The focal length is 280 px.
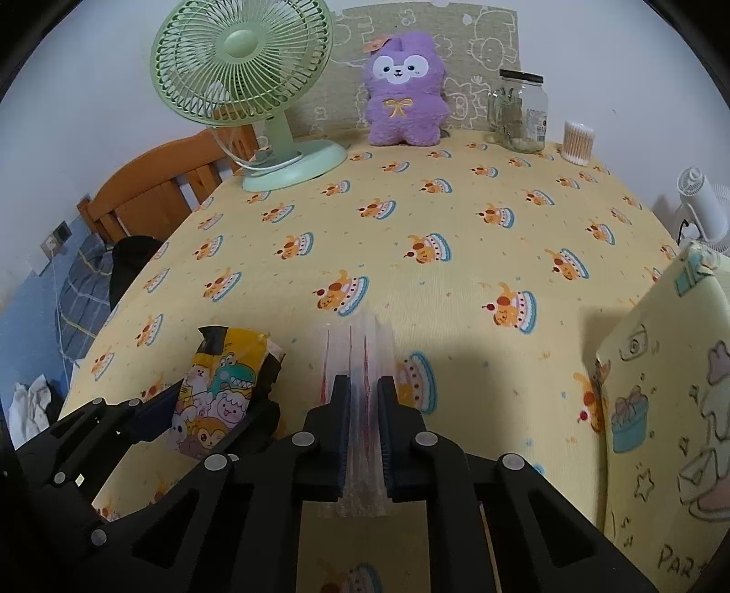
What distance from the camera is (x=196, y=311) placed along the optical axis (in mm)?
213

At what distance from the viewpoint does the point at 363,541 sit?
0.096 meters

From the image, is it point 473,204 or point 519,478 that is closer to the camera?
point 519,478

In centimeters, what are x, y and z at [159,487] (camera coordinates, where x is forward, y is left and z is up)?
(11.7, 12.9, -11.0)

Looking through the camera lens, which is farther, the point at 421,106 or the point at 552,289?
the point at 421,106

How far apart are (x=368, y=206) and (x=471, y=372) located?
19.7 centimetres

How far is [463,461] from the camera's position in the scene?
6.7cm

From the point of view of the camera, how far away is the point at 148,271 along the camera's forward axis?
0.283 metres

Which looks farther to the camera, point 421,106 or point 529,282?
point 421,106

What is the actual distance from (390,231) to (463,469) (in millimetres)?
204

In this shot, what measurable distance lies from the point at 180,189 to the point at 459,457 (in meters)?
0.872

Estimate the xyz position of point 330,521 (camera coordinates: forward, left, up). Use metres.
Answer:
(0.104, 0.015, -0.096)

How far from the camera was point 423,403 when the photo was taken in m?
0.137

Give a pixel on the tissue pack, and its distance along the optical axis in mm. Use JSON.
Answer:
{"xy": [224, 373], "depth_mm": 122}

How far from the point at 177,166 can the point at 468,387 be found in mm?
796

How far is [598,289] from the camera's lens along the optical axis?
15.9 cm

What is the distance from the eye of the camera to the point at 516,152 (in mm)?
343

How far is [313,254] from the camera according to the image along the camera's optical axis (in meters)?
0.232
